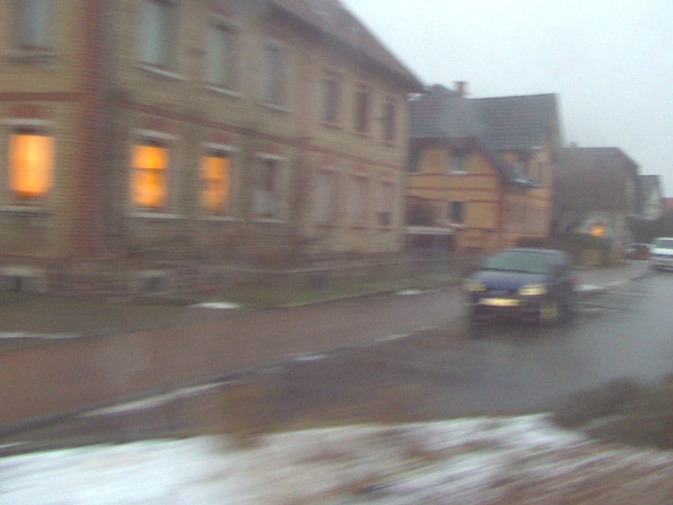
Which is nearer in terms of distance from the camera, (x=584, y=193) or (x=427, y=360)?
(x=427, y=360)

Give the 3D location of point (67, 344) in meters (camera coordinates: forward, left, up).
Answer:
(8.66, 3.20, -1.06)

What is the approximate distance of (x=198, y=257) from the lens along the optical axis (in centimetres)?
1692

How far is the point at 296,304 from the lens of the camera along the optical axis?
1463 centimetres

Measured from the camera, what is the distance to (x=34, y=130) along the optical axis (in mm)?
14634

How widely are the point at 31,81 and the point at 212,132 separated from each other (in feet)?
13.7

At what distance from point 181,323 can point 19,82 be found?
690 cm

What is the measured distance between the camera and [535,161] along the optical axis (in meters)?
42.3

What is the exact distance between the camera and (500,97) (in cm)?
4482

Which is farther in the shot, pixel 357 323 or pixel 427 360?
pixel 357 323

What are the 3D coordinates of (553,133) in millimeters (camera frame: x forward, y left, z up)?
(45097, -13856, 7310)

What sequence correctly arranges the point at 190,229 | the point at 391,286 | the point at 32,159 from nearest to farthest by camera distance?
1. the point at 32,159
2. the point at 190,229
3. the point at 391,286

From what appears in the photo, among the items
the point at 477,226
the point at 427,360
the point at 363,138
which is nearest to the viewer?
the point at 427,360

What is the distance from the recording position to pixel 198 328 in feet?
34.1

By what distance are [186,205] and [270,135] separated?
151 inches

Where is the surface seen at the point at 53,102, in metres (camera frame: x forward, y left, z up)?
(14.18, 5.54, 2.82)

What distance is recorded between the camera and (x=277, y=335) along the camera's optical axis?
33.9 ft

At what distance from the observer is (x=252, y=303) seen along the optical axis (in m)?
13.6

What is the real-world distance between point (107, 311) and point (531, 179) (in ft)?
105

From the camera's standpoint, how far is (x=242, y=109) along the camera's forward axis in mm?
18125

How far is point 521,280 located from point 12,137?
10501mm

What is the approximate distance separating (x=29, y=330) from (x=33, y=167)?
6.43 metres

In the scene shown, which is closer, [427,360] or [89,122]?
[427,360]
